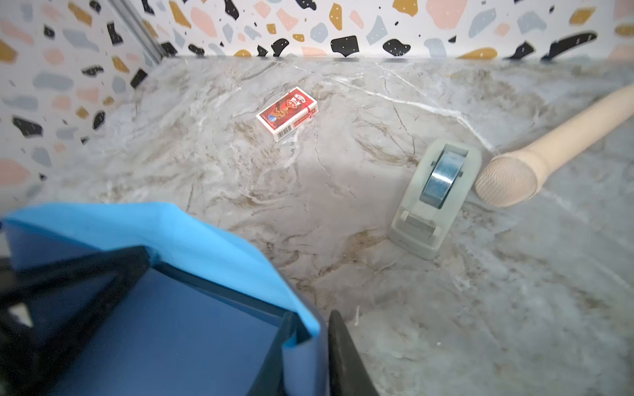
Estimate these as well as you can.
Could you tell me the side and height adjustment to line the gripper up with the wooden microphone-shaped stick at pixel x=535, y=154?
right by 0.226 m / up by 0.023 m
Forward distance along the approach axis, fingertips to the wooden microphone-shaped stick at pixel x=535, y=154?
about 0.151 m
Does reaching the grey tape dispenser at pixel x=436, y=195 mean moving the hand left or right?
right
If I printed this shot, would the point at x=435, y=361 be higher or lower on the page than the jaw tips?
lower
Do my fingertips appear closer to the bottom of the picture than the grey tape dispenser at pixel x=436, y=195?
yes
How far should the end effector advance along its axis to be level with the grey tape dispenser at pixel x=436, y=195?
about 0.134 m
